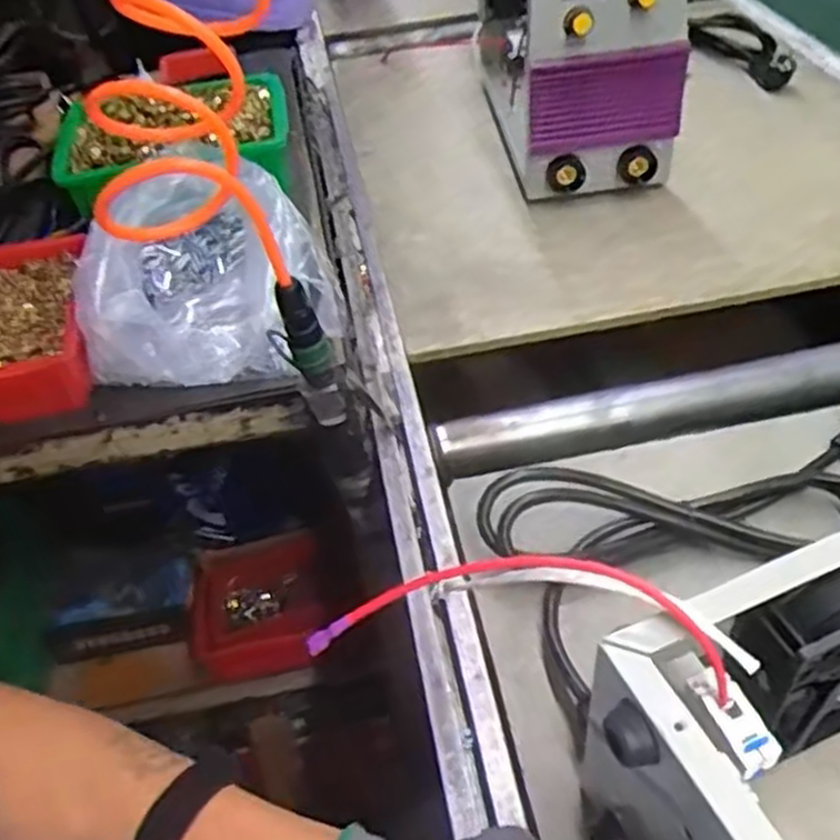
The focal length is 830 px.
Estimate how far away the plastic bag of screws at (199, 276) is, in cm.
73.6
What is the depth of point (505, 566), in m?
0.359
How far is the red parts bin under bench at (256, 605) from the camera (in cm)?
96.0
